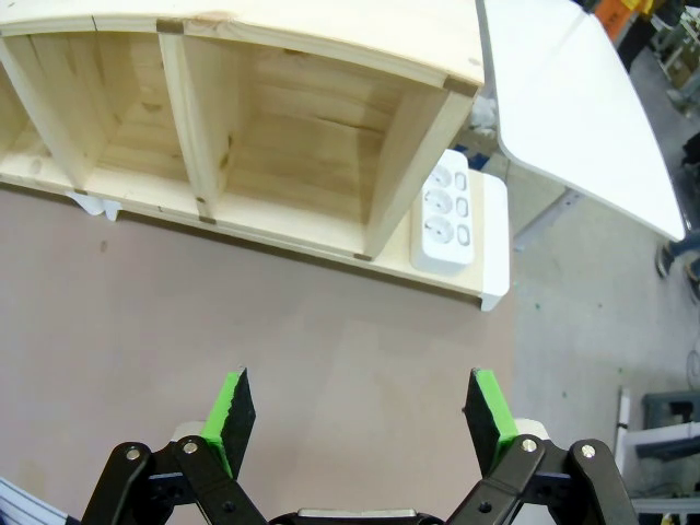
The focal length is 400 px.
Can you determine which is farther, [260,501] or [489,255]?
[489,255]

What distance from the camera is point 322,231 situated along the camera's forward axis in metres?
0.47

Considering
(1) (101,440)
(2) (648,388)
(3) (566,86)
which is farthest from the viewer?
(2) (648,388)

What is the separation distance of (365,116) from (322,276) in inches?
8.67

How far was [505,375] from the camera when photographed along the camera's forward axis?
20.31 inches

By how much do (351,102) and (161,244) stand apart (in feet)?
1.02

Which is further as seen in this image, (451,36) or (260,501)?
(260,501)

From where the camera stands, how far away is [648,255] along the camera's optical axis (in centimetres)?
198.3

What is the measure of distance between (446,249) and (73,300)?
484mm

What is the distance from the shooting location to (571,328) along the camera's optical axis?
5.346 ft

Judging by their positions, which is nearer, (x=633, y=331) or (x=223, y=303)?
(x=223, y=303)

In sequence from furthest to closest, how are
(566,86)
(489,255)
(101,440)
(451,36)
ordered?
(566,86)
(489,255)
(101,440)
(451,36)

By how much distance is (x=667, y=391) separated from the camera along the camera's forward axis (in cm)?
162.6

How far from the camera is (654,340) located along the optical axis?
1.74 meters

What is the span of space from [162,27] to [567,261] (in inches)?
78.04

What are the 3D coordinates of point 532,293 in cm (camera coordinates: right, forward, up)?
(81.6, 165.4, -9.9)

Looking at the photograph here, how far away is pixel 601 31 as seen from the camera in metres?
1.18

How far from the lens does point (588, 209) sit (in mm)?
1966

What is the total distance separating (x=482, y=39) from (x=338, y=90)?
27.98 inches

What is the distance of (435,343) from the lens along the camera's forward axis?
51.1 centimetres

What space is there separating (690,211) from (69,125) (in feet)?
12.07

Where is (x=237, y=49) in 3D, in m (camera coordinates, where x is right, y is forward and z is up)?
(-0.112, 0.342, 0.222)

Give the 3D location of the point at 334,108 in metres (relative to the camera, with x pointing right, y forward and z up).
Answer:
(-0.022, 0.494, 0.215)
